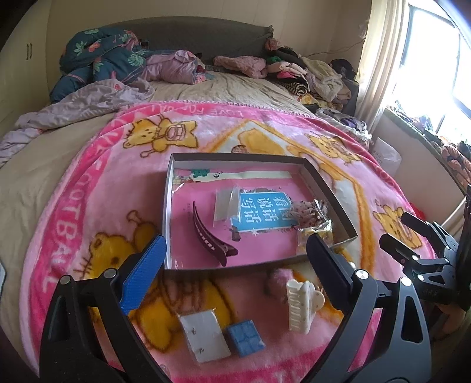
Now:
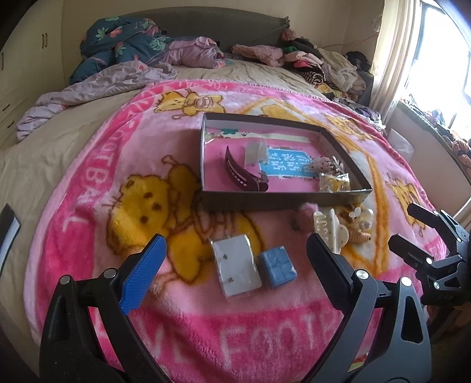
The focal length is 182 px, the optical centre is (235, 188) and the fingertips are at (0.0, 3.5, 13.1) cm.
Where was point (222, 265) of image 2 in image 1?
[191, 338]
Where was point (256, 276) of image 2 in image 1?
[225, 347]
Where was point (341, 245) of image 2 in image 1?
[316, 309]
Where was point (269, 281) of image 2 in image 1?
[237, 353]
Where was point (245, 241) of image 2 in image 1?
[212, 316]
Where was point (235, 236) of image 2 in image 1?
[202, 311]
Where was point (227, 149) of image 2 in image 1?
[194, 205]
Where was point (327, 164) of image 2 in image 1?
[308, 211]
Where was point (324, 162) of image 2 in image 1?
[304, 210]
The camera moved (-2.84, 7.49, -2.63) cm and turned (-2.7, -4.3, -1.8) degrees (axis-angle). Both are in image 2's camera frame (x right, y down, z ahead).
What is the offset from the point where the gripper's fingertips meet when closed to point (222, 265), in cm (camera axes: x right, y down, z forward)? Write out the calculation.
Same point in image 1: (191, 338)
Lens distortion: too large to triangulate
Depth by eye ≈ 18.2 cm
Right of the camera ≈ -1.4 cm
Down from the camera ≈ 8.2 cm
Offset = (right, down, depth) − fingertips = (-1.4, 8.2, 18.2) − (0.0, 3.5, 13.1) = (-1.4, 4.7, 5.1) cm
Between the fingers? no
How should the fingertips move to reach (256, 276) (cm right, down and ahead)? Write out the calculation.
Same point in image 1: (225, 347)
Lens distortion: too large to triangulate
Depth by eye ≈ 17.9 cm
Right of the camera ≈ 2.3 cm
Down from the camera ≈ 9.6 cm
Offset = (right, down, depth) − fingertips = (2.3, 9.6, 17.9) − (0.0, 3.5, 13.1) = (2.3, 6.1, 4.8) cm
Between the fingers? no
